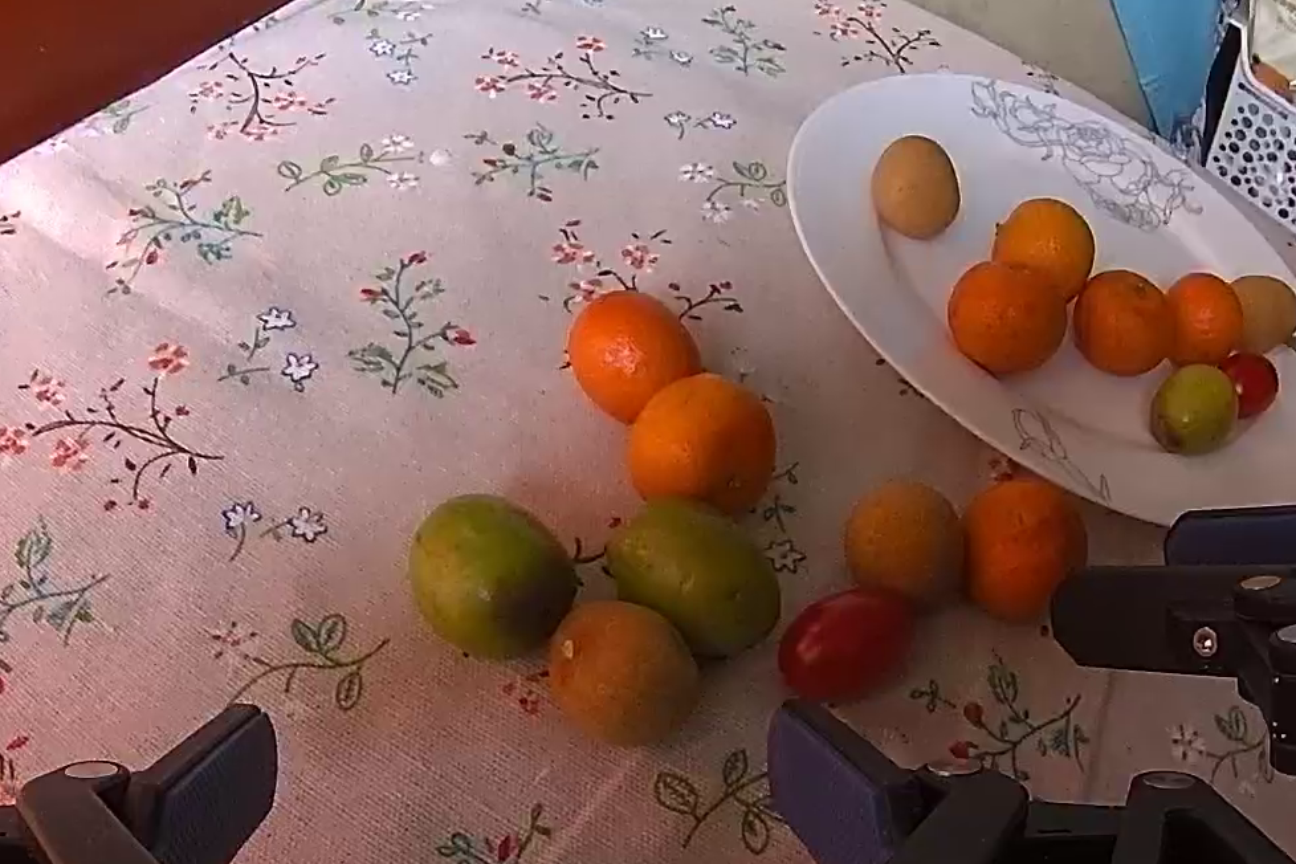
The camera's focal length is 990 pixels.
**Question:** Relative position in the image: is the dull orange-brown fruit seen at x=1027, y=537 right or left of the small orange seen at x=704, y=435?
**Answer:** right

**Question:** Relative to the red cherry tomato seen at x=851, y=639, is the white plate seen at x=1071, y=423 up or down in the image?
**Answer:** up

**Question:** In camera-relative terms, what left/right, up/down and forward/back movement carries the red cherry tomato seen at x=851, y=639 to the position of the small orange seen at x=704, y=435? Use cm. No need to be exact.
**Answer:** 3 left, then 4 up, then 2 forward

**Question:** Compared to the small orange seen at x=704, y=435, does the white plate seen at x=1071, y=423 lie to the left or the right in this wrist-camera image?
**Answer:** right

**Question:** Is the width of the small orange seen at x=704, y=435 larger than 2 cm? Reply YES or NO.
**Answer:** YES.

